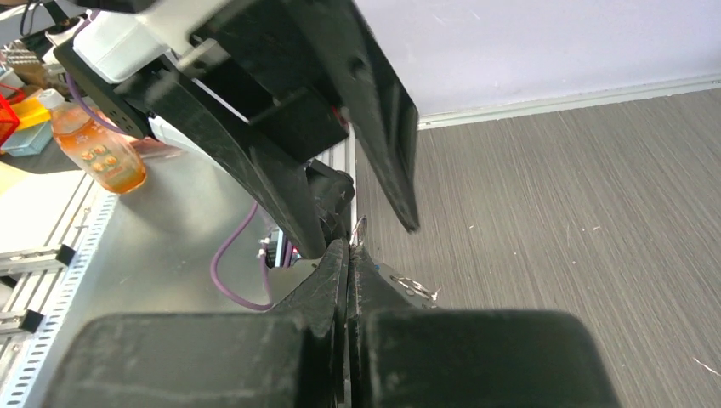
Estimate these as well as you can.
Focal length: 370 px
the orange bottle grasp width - 0.075 m
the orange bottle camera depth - 0.617 m
